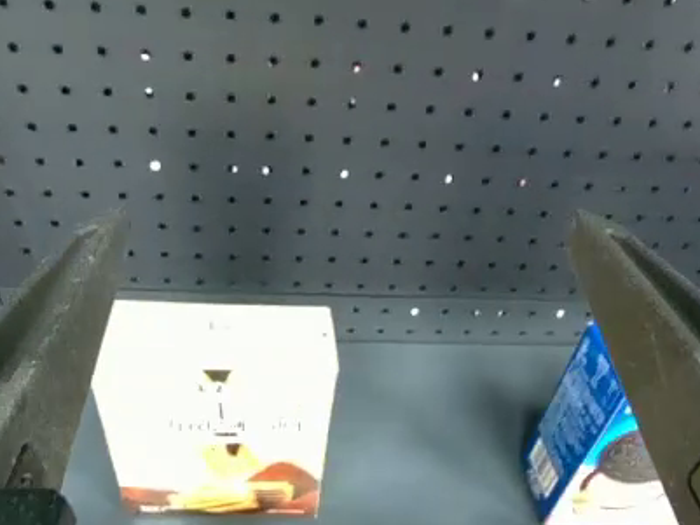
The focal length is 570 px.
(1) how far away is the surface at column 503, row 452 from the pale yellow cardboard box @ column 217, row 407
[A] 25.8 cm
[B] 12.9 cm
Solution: [A] 25.8 cm
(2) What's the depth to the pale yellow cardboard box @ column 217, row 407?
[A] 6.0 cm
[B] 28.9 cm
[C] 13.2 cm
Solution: [B] 28.9 cm
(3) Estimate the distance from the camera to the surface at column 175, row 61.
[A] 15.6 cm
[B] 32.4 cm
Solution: [B] 32.4 cm
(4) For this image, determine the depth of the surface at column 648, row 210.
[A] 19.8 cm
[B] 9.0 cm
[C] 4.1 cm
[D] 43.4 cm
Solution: [D] 43.4 cm
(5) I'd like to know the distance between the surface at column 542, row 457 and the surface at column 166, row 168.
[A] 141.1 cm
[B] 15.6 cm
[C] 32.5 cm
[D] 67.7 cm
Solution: [C] 32.5 cm
